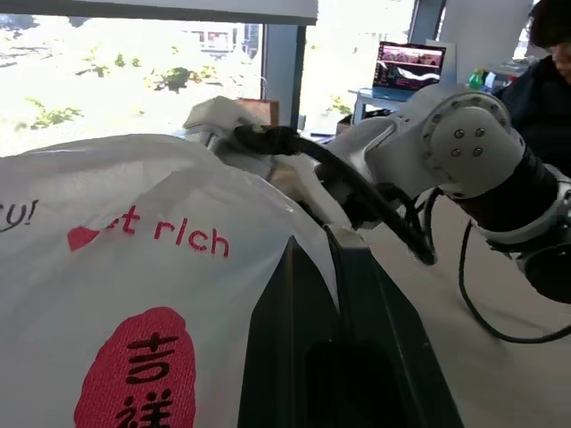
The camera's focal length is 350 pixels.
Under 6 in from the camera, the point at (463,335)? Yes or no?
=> No.
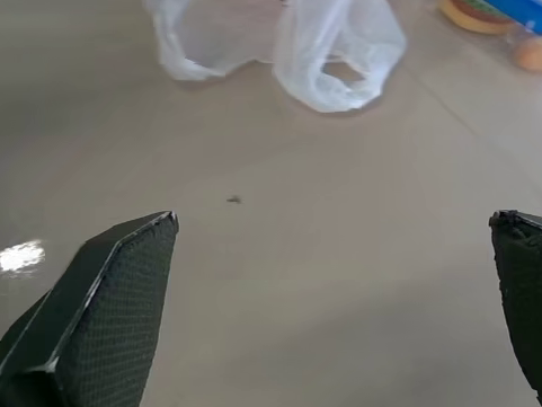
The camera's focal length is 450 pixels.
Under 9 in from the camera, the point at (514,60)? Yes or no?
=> No.
